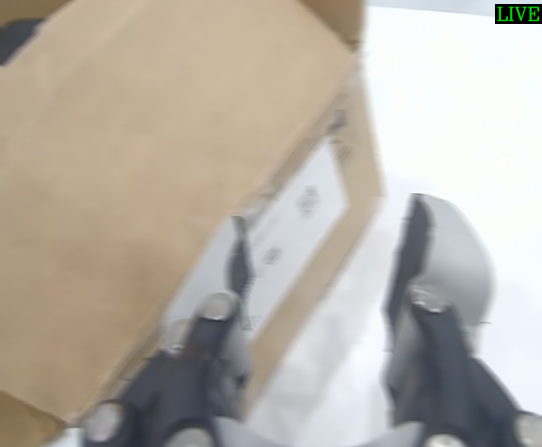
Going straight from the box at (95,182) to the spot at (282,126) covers 9.0 centimetres.
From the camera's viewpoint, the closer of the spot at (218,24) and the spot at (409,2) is the spot at (218,24).
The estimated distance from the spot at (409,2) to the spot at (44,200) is 174.9 centimetres.
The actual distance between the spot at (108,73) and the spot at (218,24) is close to 5.8 centimetres.
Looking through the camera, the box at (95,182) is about 16.3 centimetres away.
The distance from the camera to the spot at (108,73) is 16.5 centimetres.
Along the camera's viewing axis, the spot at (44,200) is 15.9 centimetres out.
